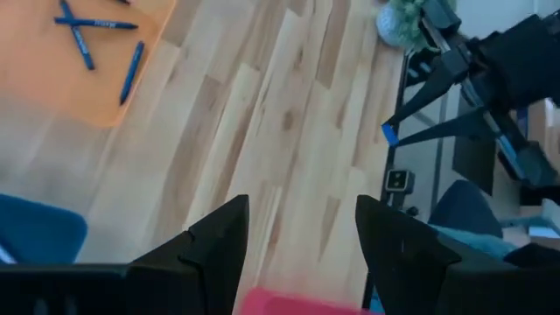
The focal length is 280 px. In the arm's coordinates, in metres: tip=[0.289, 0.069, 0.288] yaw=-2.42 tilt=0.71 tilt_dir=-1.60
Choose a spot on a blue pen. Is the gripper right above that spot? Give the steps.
Blue pen: pixel (138, 52)
Where the gripper would land: (172, 205)
Gap right in the image ≈ -0.054 m
Gap up in the image ≈ 0.198 m
Image right, in the arm's axes = (cos(yaw), sin(yaw)) = (cos(-2.42), sin(-2.42)) = (-0.751, -0.661)
Image up, in the arm's axes = (-sin(yaw), cos(yaw)) = (0.661, -0.751)
Move = gap right × image right + gap up × image up = -0.054 × (-0.751, -0.661) + 0.198 × (0.661, -0.751) = (0.171, -0.113) m
Goal = tip + move = (0.289, 0.069) + (0.171, -0.113) = (0.460, -0.044) m
Distance to move = √(0.171² + (-0.113)²) = 0.205 m
Lined up (within 0.02 m)? 0.205 ≥ 0.02, so no
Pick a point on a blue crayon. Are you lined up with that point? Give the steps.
Blue crayon: pixel (76, 22)
Where the gripper would land: (172, 205)
Gap right in the image ≈ -0.122 m
Gap up in the image ≈ 0.214 m
Image right, in the arm's axes = (cos(yaw), sin(yaw)) = (cos(-2.42), sin(-2.42)) = (-0.751, -0.661)
Image up, in the arm's axes = (-sin(yaw), cos(yaw)) = (0.661, -0.751)
Move = gap right × image right + gap up × image up = -0.122 × (-0.751, -0.661) + 0.214 × (0.661, -0.751) = (0.233, -0.080) m
Goal = tip + move = (0.289, 0.069) + (0.233, -0.080) = (0.522, -0.011) m
Distance to move = √(0.233² + (-0.080)²) = 0.246 m
Lined up (within 0.02 m)? 0.246 ≥ 0.02, so no
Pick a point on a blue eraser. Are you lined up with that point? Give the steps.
Blue eraser: pixel (391, 138)
Where the gripper would land: (172, 205)
Gap right in the image ≈ 0.169 m
Gap up in the image ≈ 0.066 m
Image right, in the arm's axes = (cos(yaw), sin(yaw)) = (cos(-2.42), sin(-2.42)) = (-0.751, -0.661)
Image up, in the arm's axes = (-sin(yaw), cos(yaw)) = (0.661, -0.751)
Move = gap right × image right + gap up × image up = 0.169 × (-0.751, -0.661) + 0.066 × (0.661, -0.751) = (-0.083, -0.161) m
Goal = tip + move = (0.289, 0.069) + (-0.083, -0.161) = (0.206, -0.092) m
Distance to move = √((-0.083)² + (-0.161)²) = 0.181 m
Lined up (within 0.02 m)? 0.181 ≥ 0.02, so no
